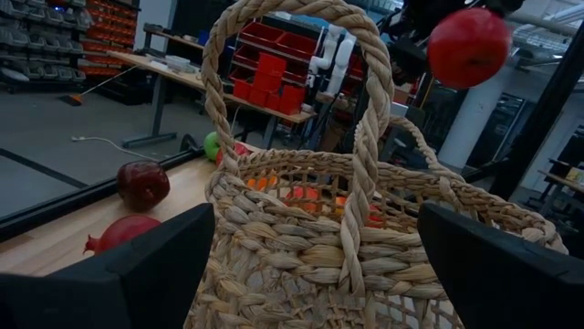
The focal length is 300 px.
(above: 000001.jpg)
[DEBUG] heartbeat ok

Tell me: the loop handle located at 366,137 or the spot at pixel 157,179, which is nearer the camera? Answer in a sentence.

Of the loop handle located at 366,137 and the spot at pixel 157,179, nearest the camera position is the loop handle located at 366,137.

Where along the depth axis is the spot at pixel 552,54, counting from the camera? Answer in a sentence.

Looking through the camera, the spot at pixel 552,54 is about 463.9 cm away.

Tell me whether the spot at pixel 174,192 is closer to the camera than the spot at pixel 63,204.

no

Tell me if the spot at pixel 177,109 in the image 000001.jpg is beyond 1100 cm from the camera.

no

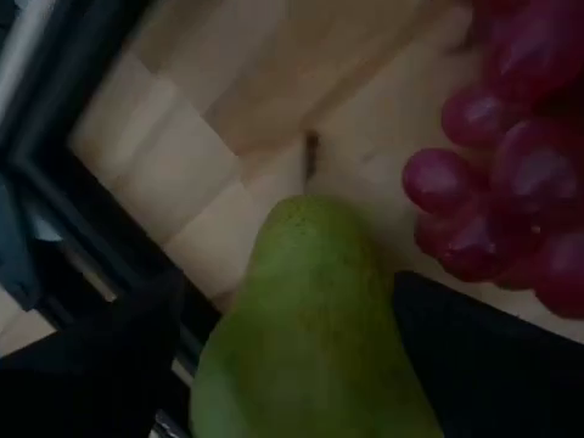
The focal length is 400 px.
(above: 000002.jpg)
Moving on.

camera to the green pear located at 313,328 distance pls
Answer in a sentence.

Looking through the camera, the green pear located at 313,328 is about 9.2 cm away.

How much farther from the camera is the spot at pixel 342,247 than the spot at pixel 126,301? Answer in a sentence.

Relative to the spot at pixel 126,301, the spot at pixel 342,247 is further back by 3.0 cm.

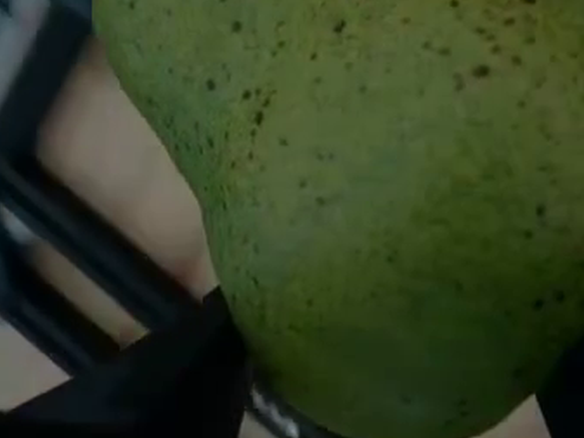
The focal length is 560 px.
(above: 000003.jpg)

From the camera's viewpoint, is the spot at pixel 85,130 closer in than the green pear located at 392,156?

no

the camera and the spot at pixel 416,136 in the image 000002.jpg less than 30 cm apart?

yes

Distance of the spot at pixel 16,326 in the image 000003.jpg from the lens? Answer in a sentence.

Measured from the camera, the spot at pixel 16,326 in the image 000003.jpg is 31.3 cm away.

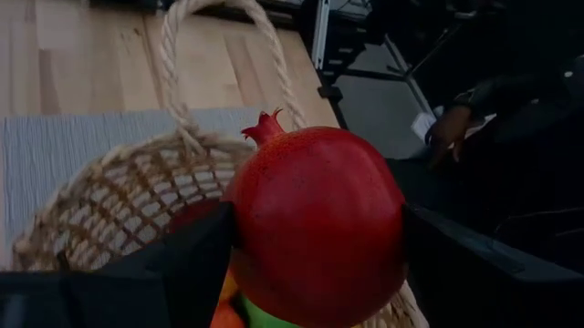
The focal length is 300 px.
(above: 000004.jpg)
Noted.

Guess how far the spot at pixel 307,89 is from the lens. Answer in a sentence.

The spot at pixel 307,89 lies at roughly 62.1 cm from the camera.

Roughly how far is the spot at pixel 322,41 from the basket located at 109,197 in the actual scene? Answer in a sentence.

As the crow flies, the spot at pixel 322,41 to the basket located at 109,197 is 56.7 cm.

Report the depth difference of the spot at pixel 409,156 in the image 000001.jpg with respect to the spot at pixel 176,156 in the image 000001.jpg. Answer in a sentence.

The distance from the camera to the spot at pixel 409,156 in the image 000001.jpg exceeds that to the spot at pixel 176,156 in the image 000001.jpg by 280.0 cm.

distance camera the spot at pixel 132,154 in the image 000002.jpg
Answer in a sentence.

The z-distance from the camera to the spot at pixel 132,154 in the image 000002.jpg is 15.7 cm.

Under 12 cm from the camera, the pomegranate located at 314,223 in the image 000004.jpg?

yes

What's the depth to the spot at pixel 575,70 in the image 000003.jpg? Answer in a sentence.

The distance from the camera to the spot at pixel 575,70 in the image 000003.jpg is 6.2 cm.

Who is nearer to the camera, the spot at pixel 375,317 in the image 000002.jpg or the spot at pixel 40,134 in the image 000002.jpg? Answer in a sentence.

Between the spot at pixel 375,317 in the image 000002.jpg and the spot at pixel 40,134 in the image 000002.jpg, the lens is nearest to the spot at pixel 375,317 in the image 000002.jpg.

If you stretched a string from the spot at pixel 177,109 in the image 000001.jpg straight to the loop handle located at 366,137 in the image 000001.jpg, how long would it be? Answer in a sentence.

A string stretched from the spot at pixel 177,109 in the image 000001.jpg to the loop handle located at 366,137 in the image 000001.jpg would measure 488.9 cm.

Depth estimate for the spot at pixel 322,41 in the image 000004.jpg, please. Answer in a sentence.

From where the picture was taken, the spot at pixel 322,41 in the image 000004.jpg is about 67.3 cm away.

